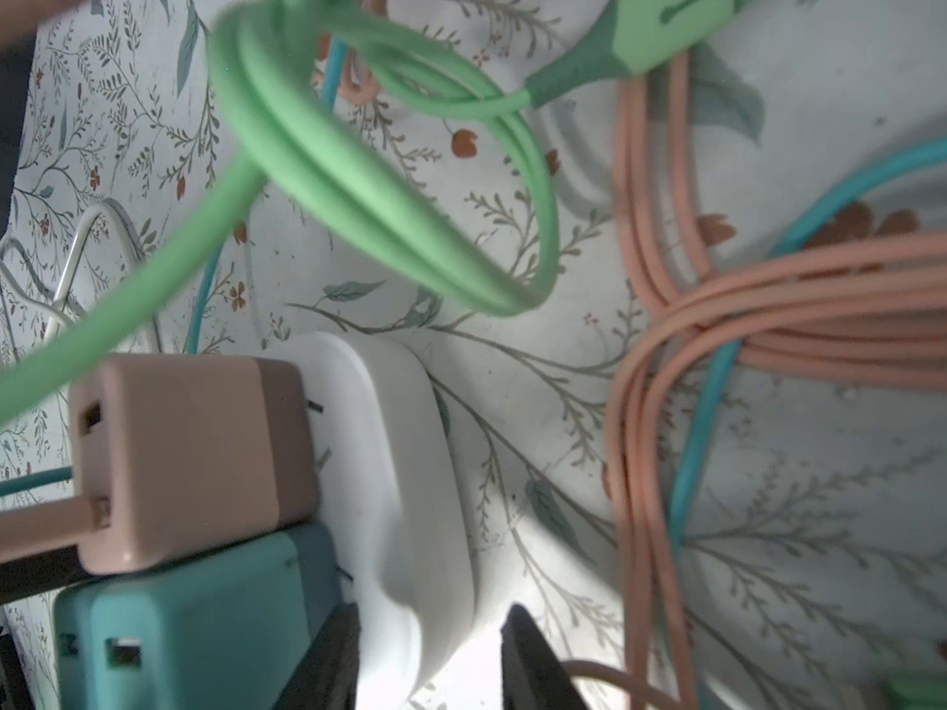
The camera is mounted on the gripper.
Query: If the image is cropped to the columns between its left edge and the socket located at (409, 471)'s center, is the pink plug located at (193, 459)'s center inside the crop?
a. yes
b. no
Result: a
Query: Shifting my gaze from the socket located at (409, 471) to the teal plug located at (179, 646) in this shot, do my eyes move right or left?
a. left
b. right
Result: a
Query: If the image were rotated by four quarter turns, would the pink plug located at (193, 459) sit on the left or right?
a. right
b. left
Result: b
